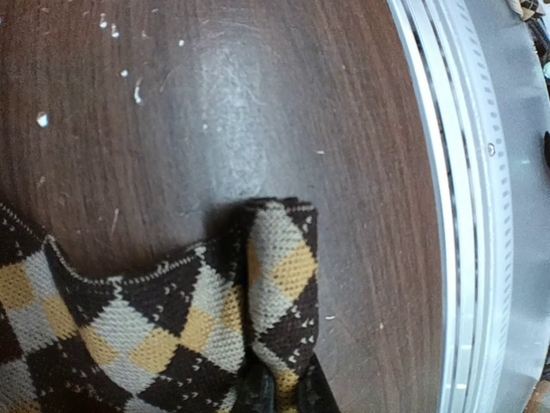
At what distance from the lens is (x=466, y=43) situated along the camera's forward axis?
0.561 ft

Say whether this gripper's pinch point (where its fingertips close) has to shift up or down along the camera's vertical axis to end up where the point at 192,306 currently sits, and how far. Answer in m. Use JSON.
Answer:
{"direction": "up", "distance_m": 0.028}

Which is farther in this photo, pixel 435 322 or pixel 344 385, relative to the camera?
pixel 435 322

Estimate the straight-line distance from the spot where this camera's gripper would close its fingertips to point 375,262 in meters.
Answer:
0.058

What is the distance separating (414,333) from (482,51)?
0.242 meters

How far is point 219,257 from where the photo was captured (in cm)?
8.2

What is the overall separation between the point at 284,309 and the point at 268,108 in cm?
6.5

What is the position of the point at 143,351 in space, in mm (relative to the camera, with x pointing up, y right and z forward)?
(-36, -37, 65)

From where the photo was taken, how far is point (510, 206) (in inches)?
8.00

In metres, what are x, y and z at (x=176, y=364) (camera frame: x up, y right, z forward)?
(-0.042, -0.030, 0.071)

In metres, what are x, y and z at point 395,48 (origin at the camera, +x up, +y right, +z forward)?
(0.090, 0.061, 0.130)

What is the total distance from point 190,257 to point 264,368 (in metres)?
0.039

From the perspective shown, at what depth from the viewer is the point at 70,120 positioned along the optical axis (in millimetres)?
65

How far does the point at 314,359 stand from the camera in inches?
3.31

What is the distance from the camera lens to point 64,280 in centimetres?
5.8

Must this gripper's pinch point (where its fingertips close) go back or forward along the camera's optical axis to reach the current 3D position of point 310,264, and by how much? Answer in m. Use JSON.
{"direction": "back", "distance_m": 0.017}

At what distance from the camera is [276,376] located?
0.245 feet

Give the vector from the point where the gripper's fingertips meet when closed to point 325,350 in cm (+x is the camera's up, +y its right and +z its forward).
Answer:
(-0.3, 1.6, 1.6)

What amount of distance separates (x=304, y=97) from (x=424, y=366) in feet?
0.544

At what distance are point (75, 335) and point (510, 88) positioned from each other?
1.237 ft

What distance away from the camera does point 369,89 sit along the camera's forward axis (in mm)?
119

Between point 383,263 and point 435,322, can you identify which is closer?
point 383,263

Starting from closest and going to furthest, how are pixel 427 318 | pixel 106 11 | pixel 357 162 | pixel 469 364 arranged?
pixel 106 11
pixel 357 162
pixel 427 318
pixel 469 364

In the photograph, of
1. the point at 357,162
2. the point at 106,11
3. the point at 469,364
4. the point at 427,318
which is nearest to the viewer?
the point at 106,11

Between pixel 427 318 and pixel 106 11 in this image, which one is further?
pixel 427 318

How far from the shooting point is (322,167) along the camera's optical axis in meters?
0.107

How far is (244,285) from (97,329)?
0.043 m
